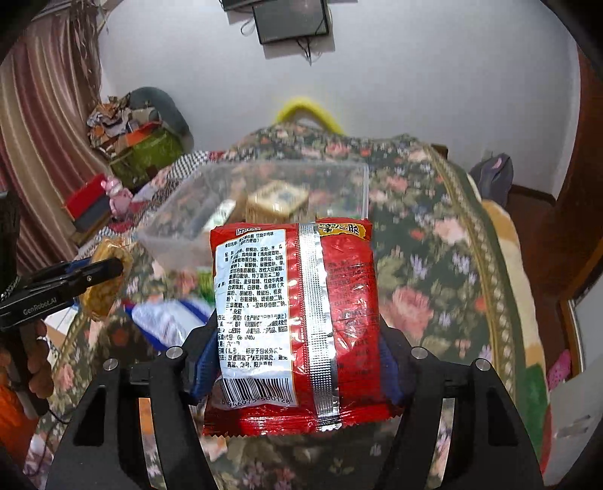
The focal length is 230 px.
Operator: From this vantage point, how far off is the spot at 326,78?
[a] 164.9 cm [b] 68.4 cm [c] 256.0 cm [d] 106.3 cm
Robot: d
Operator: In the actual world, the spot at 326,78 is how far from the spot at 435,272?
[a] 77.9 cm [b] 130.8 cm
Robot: b
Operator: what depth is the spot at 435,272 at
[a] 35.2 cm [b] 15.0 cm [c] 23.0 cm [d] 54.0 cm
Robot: c
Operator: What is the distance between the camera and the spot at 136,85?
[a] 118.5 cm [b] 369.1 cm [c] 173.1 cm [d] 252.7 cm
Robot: a
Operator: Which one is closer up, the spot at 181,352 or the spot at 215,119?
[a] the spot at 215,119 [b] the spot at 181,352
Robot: b
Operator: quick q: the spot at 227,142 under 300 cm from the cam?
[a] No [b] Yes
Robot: b
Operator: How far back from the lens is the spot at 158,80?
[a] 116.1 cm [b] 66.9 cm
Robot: a
